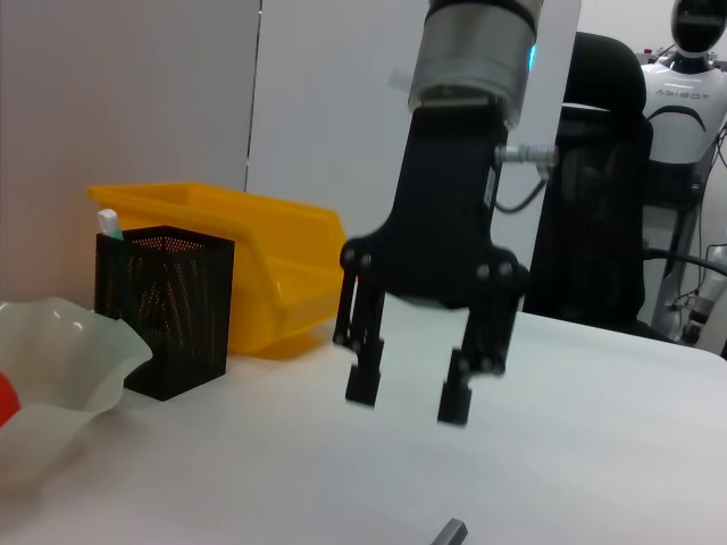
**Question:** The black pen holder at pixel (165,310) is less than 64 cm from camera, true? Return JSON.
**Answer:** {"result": true}

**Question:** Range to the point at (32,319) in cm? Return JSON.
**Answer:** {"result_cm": 49.3}

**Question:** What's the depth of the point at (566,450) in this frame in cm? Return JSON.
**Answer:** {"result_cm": 49.4}

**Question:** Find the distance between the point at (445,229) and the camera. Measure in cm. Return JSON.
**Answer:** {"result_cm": 31.9}

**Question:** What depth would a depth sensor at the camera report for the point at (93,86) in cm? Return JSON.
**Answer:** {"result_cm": 66.5}

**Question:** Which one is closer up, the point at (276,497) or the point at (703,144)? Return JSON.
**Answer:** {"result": "point at (276,497)"}

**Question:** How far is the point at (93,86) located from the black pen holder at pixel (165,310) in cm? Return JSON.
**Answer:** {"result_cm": 29.8}

